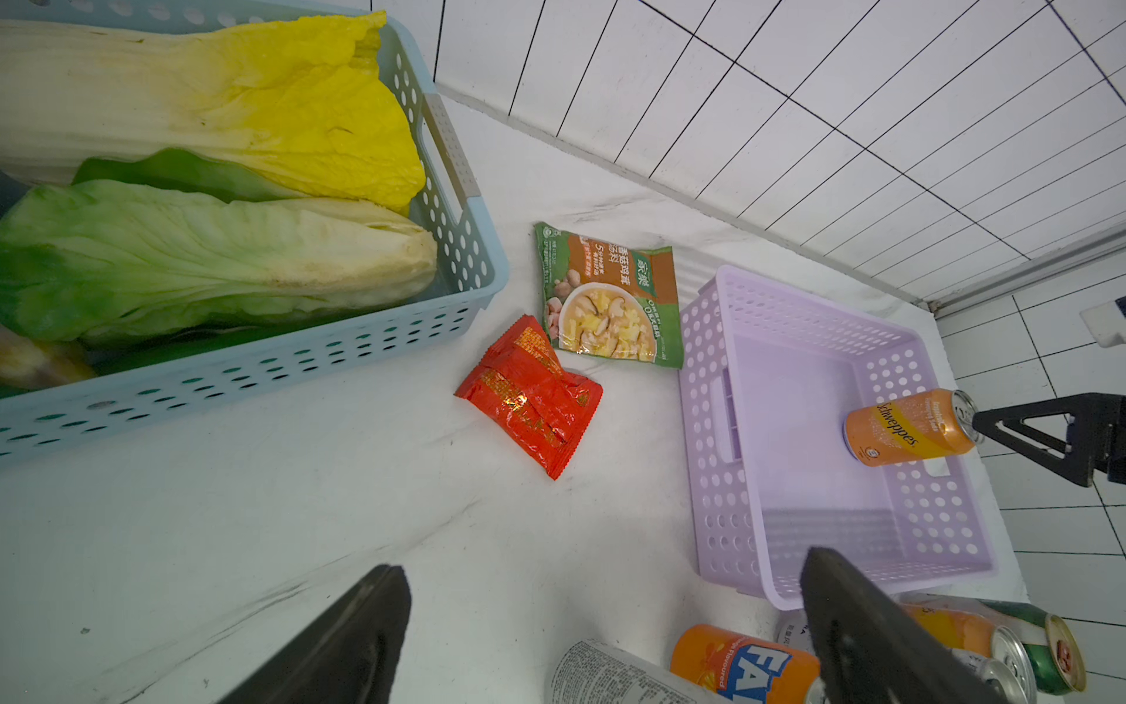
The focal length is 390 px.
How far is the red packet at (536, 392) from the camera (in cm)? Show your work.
Actual size ~ 9.8 cm
Edge pixels: (487, 350), (583, 433)
Size in the image = sqrt((583 - 487)**2 + (433 - 350)**2) = 127 px
Distance = focal length * actual size / size in the image = 390 * 9.8 / 127 = 30.1 cm
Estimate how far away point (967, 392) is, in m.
0.687
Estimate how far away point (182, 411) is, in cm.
21.4
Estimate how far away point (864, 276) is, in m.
0.671
